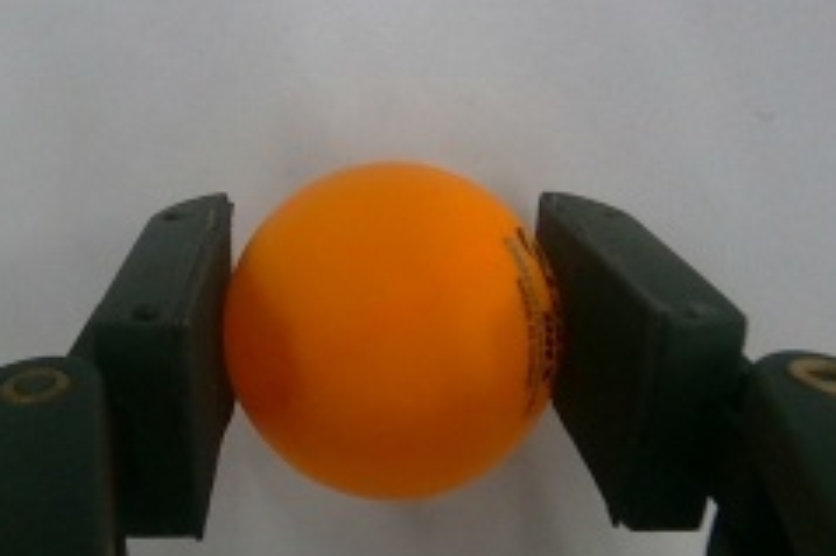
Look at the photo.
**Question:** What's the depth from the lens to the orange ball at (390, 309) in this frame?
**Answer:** 8.4 cm

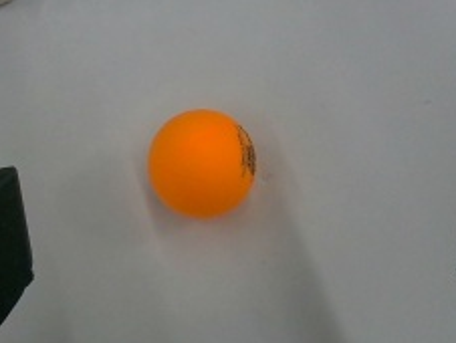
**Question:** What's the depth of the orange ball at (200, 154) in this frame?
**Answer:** 14.9 cm

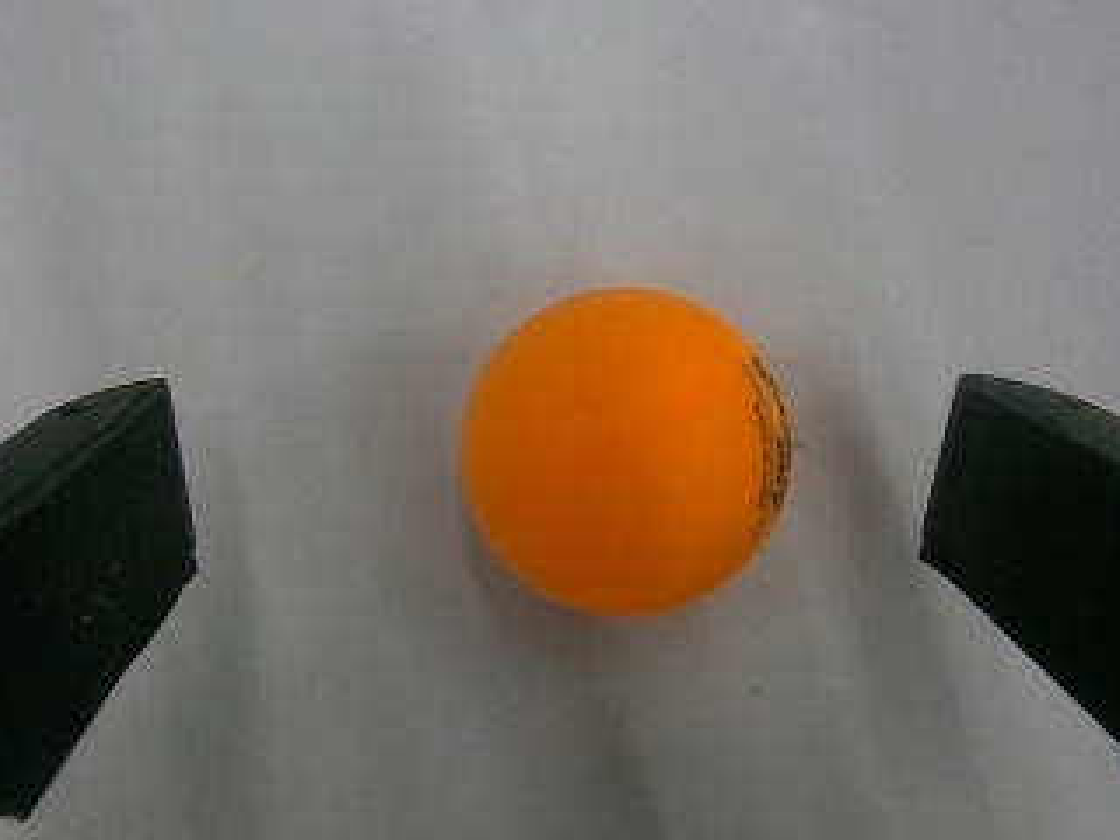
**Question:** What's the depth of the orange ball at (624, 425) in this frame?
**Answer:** 8.1 cm

